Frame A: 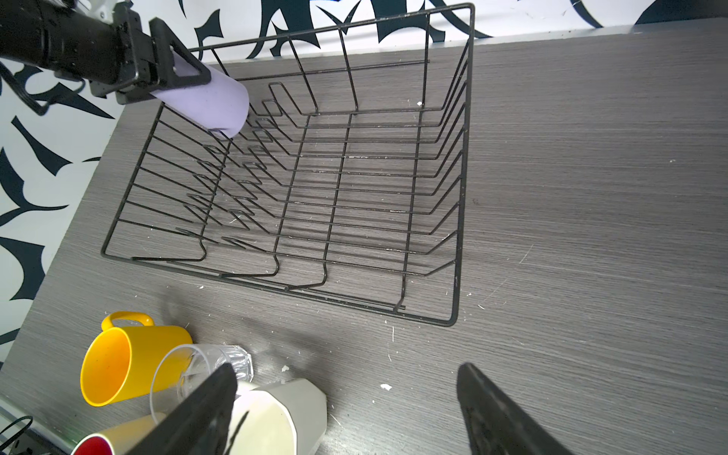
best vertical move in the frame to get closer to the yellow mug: down
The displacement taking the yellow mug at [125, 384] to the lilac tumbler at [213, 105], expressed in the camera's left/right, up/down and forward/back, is 7 centimeters right, 32 centimeters up and 6 centimeters forward.
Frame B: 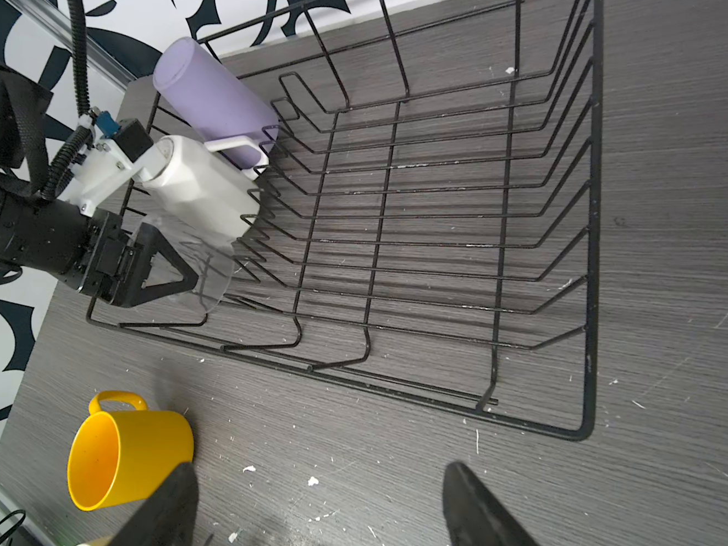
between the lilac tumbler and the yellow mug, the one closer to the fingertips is the yellow mug.
